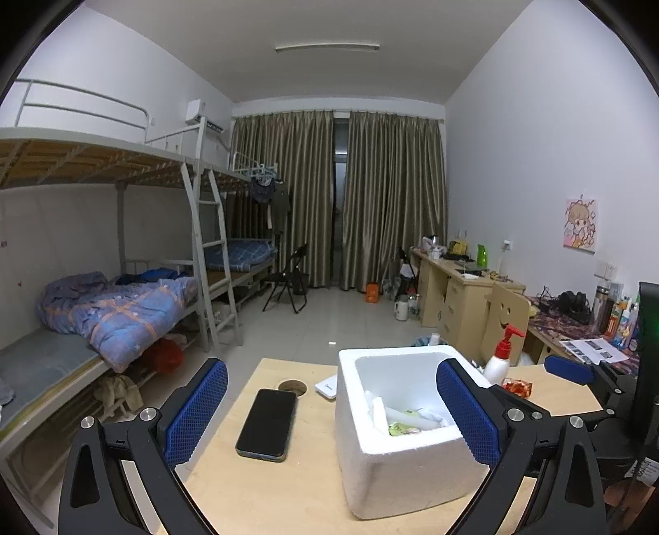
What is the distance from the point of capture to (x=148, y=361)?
128.2 cm

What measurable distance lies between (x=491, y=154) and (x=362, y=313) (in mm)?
2240

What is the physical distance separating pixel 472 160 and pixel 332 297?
2.50m

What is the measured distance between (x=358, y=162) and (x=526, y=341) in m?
3.14

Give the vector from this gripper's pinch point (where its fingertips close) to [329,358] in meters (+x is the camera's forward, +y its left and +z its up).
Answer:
(1.790, 0.014, -0.524)

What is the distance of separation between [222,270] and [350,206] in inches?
75.14

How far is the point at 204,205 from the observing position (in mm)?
3053

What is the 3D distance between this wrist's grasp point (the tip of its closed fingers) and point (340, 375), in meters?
0.18

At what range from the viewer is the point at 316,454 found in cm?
31.4

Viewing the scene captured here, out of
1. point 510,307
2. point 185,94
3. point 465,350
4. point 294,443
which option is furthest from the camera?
point 185,94

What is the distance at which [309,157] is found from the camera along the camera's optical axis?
3299mm

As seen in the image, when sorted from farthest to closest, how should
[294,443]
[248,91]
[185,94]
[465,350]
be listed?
[248,91]
[185,94]
[465,350]
[294,443]

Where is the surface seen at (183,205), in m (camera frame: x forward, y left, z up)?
(2.588, 1.786, 0.974)

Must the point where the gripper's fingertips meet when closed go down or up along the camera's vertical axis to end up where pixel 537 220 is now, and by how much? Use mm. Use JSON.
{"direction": "up", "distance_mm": 503}

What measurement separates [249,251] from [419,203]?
2.41 meters

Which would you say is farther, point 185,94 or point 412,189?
point 412,189

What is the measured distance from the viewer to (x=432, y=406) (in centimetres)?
31.9

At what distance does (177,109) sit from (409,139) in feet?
10.22

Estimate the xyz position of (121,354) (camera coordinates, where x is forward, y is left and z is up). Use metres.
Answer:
(0.801, 0.922, -0.302)

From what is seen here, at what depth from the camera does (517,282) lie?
1.59 m

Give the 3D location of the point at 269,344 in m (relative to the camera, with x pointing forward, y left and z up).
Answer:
(2.056, 0.517, -0.490)

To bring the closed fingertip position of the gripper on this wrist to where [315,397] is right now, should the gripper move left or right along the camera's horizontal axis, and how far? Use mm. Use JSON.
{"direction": "left", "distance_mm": 30}

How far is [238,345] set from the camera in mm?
1992

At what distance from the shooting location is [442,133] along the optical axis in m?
3.05

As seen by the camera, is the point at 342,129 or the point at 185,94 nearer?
the point at 185,94

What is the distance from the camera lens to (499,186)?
1.82 metres
